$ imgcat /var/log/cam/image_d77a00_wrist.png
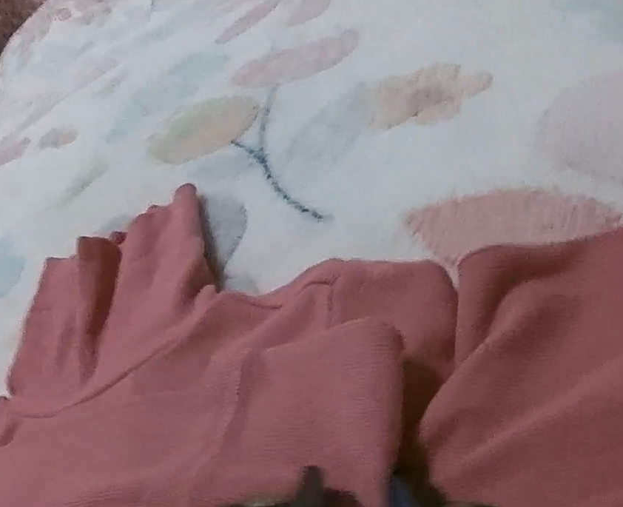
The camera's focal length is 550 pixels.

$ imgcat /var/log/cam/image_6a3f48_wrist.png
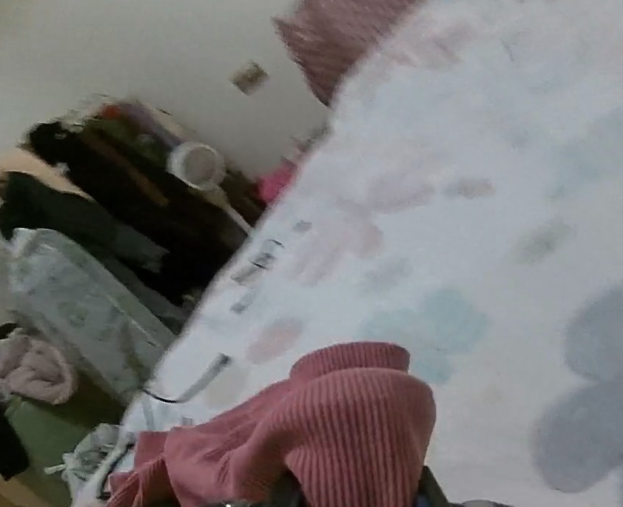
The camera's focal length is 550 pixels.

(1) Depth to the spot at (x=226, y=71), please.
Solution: It's about 260.7 cm away.
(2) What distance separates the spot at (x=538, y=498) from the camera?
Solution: Approximately 27.0 cm.
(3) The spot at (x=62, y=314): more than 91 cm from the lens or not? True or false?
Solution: True.
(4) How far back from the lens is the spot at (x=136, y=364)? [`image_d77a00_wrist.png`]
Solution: It's roughly 26.1 cm from the lens.
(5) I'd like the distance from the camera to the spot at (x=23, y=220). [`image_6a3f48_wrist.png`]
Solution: Looks like 217.3 cm.
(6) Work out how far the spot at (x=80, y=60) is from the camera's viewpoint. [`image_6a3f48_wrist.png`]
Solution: Somewhere near 274.7 cm.
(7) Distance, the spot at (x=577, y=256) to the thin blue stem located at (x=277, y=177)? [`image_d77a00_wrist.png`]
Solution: Close to 18.6 cm.
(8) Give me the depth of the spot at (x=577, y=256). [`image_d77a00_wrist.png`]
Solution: 19.3 cm from the camera.
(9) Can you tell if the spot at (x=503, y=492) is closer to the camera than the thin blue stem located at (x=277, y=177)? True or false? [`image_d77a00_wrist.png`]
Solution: True.
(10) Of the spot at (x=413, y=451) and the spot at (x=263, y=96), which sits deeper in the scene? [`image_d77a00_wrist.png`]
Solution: I'd go with the spot at (x=263, y=96).
